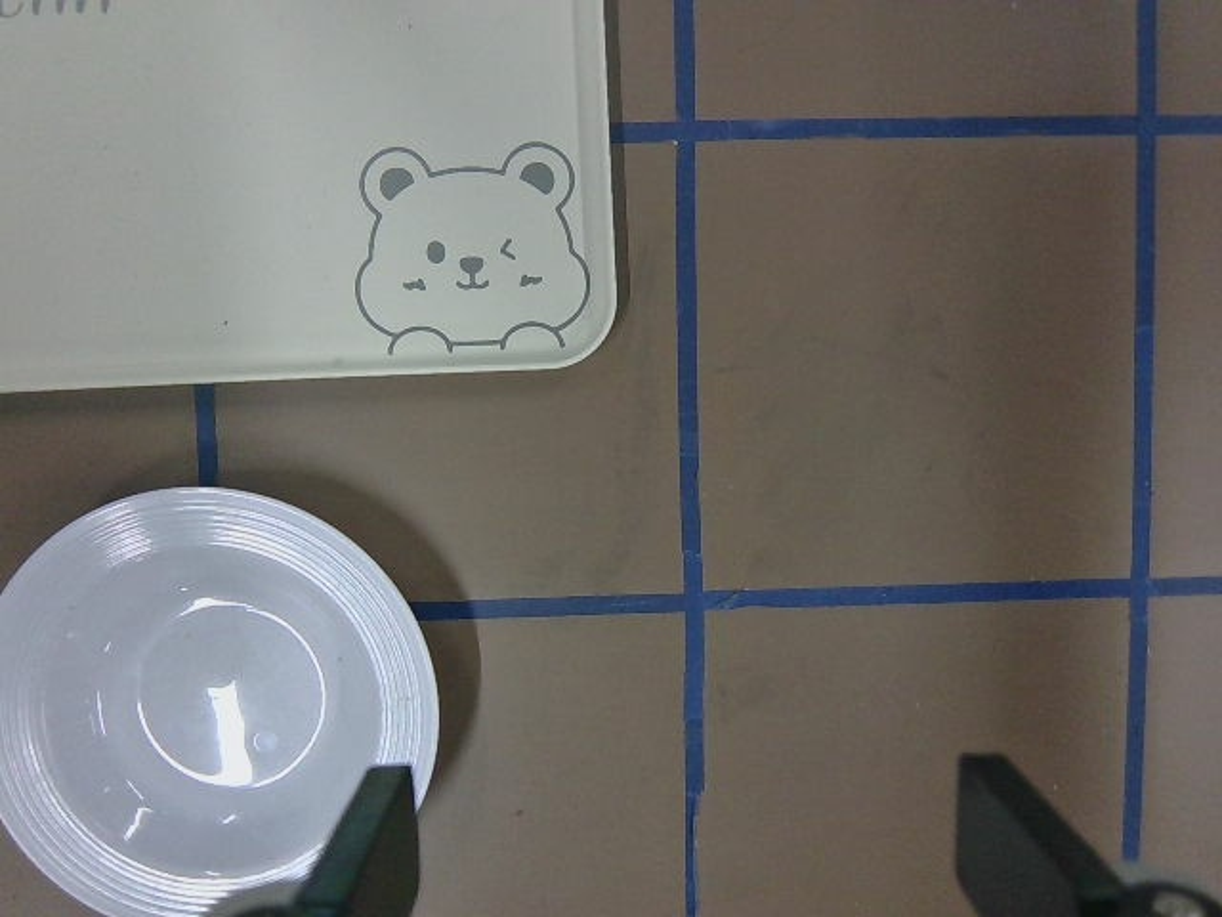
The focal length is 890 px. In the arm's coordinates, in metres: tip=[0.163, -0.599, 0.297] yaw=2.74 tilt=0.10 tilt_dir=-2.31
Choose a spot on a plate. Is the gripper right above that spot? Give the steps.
Plate: pixel (214, 660)
Going straight down, the gripper lands at: (621, 562)
Error right in the image ~ -0.208 m
Error up in the image ~ -0.045 m
Image right, in the arm's axes = (cos(yaw), sin(yaw)) = (cos(2.74), sin(2.74)) = (-0.920, 0.391)
Image up, in the arm's axes = (-sin(yaw), cos(yaw)) = (-0.391, -0.920)
Move = error right * image right + error up * image up = -0.208 * (-0.920, 0.391) + (-0.045) * (-0.391, -0.920) = (0.209, -0.040) m
New position = tip + move = (0.163, -0.599) + (0.209, -0.040) = (0.372, -0.639) m
Distance to move = sqrt(0.209**2 + (-0.040)**2) = 0.213 m
Lined up (within 0.02 m)? 0.213 >= 0.02, so no
